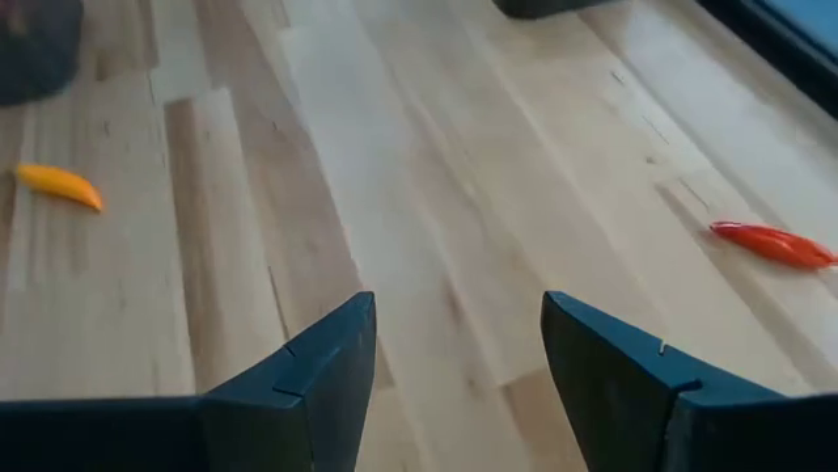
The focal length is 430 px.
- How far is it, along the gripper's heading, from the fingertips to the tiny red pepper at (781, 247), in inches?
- 4.2 in
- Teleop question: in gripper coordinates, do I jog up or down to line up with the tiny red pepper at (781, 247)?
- down
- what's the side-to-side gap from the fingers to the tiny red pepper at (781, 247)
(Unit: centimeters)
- right by 17.2 cm
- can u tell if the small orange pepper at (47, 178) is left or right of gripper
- left
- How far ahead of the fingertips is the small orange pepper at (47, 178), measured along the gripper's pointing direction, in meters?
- 0.142 m
